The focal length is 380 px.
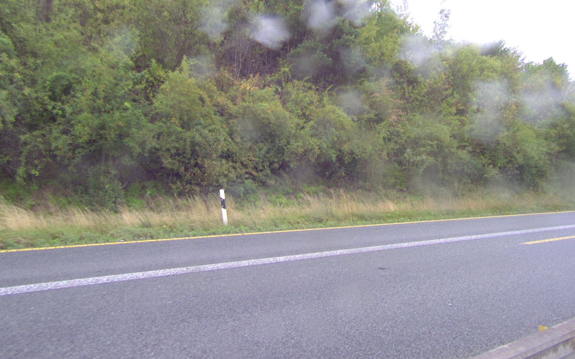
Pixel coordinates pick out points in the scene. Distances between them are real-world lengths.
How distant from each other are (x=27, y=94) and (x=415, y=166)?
15819mm

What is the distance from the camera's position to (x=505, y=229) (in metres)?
10.9

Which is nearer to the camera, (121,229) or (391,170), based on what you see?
(121,229)

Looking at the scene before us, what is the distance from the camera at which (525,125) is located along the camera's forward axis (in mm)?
29484

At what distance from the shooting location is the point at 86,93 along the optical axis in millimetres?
9713

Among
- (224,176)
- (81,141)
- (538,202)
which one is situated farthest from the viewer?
(538,202)

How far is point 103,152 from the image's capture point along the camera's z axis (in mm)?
12067

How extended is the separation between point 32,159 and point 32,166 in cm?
28

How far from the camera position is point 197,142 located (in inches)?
503

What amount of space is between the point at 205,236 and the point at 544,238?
8.02 metres

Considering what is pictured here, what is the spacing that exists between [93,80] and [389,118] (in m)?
14.5

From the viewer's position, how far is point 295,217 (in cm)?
1121

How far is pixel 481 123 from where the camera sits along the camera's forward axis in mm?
23302

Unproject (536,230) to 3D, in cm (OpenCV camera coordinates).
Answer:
(676, 133, 1092)

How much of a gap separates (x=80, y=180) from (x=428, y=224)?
34.1ft

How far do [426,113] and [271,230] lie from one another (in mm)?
16517

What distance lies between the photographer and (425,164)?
20.9m

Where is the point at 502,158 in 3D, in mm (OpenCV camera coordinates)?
(12369, -1195, 22982)

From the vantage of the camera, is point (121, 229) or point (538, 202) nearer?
point (121, 229)

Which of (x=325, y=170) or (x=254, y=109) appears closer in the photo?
(x=254, y=109)

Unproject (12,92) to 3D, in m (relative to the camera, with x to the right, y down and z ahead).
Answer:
(-8.69, -2.64, 11.45)

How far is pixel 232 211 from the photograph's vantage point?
424 inches

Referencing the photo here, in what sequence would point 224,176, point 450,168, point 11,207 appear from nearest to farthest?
point 11,207 < point 224,176 < point 450,168
